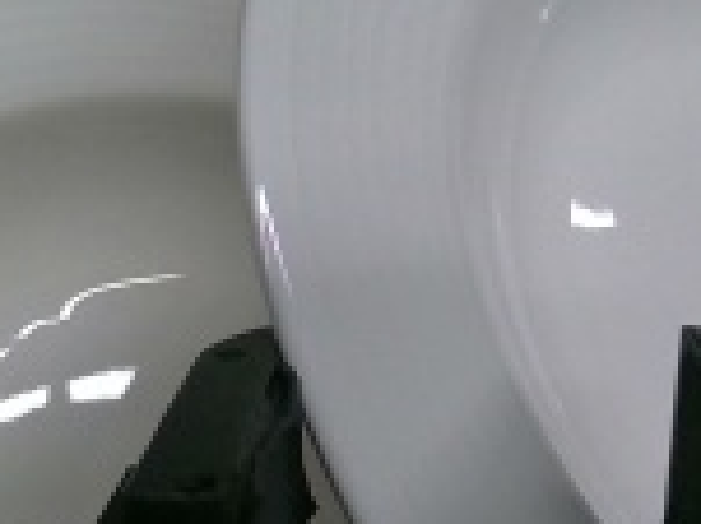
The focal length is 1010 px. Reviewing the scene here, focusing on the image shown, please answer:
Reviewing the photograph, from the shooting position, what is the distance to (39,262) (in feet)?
0.57

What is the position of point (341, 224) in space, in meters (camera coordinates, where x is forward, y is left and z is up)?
(0.098, 0.001, 0.003)

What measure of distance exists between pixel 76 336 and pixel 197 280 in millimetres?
25

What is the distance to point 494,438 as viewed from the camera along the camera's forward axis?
9.5 centimetres

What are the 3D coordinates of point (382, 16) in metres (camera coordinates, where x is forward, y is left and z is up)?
(0.116, -0.004, 0.027)

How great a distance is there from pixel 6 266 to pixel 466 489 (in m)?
0.10

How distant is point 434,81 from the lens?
11.7cm

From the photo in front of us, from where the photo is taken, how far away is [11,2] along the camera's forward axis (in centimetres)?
17.0

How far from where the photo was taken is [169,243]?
0.19 meters

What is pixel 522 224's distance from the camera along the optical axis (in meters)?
0.15

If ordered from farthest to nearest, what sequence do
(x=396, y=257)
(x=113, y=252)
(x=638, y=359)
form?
1. (x=113, y=252)
2. (x=638, y=359)
3. (x=396, y=257)

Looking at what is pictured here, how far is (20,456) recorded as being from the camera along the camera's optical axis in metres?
0.16

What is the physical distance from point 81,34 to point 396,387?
4.20 inches

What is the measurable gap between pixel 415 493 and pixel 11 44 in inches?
4.46

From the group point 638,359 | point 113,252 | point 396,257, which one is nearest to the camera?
point 396,257

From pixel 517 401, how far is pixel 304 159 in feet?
0.10

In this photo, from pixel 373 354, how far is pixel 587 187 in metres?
0.08

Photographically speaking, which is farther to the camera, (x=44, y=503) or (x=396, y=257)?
(x=44, y=503)

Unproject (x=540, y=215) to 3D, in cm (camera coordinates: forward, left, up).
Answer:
(15.2, -2.9, 0.7)

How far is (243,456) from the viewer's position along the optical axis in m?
0.08

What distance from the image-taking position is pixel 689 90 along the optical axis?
0.18m
